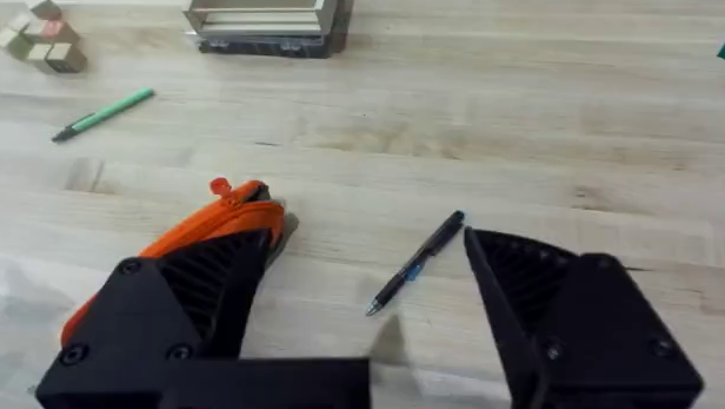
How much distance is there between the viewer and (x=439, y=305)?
426mm

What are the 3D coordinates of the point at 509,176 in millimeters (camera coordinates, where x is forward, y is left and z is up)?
(470, -160, 31)

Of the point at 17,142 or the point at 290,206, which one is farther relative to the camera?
the point at 17,142

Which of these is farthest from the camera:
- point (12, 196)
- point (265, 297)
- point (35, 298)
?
point (12, 196)

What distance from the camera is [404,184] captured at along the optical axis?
48.4 centimetres

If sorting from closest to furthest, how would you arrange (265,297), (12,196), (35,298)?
(265,297) → (35,298) → (12,196)

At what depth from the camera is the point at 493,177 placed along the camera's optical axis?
47.2 cm

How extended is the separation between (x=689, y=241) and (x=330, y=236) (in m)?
0.358

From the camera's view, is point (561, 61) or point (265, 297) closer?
point (265, 297)

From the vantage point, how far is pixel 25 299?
49.3 cm

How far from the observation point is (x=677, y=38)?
0.511 metres

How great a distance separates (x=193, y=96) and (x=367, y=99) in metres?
0.239

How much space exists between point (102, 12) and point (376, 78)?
470mm

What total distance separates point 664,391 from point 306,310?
14.71 inches

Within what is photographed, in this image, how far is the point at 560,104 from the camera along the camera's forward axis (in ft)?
1.630

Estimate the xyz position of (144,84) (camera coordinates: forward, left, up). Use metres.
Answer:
(0.602, 0.306, 0.169)

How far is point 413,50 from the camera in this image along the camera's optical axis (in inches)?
22.02

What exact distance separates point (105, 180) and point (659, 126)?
0.658 metres

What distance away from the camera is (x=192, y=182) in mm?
525

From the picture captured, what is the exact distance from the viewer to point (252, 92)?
1.867ft

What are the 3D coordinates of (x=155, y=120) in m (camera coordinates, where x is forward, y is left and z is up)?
(0.572, 0.275, 0.112)

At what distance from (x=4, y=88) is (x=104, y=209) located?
0.980 feet

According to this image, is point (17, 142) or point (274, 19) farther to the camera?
point (17, 142)
